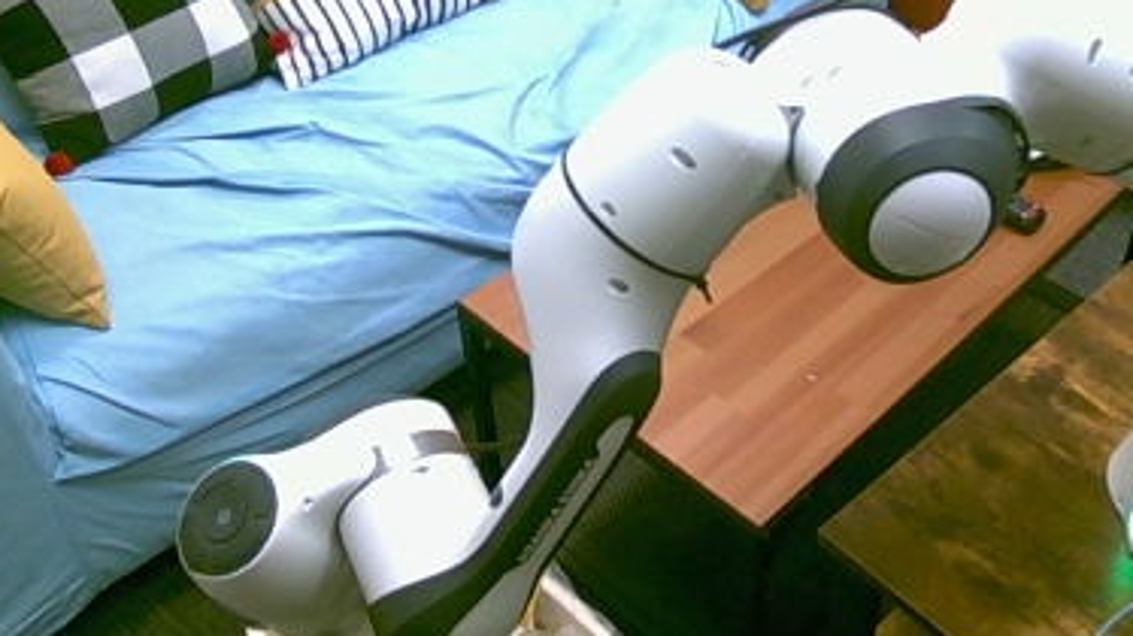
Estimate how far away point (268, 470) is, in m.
0.734
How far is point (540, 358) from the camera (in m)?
0.697
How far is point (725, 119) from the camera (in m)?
0.663
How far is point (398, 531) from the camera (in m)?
0.735
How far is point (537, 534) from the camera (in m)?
0.708
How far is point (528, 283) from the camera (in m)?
0.702
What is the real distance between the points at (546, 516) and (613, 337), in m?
0.116
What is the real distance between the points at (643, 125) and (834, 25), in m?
0.143
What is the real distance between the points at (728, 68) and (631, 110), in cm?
6.0
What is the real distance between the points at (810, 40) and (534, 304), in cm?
22.8
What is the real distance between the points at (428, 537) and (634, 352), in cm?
17.7
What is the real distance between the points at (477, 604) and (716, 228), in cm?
26.5
